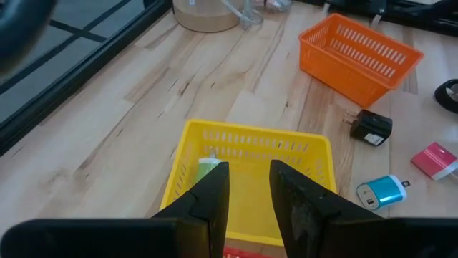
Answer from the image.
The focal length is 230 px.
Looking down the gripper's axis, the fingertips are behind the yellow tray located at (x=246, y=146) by 14.8 cm.
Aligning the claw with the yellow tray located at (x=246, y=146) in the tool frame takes 0.8 cm to the right and 5.2 cm down.
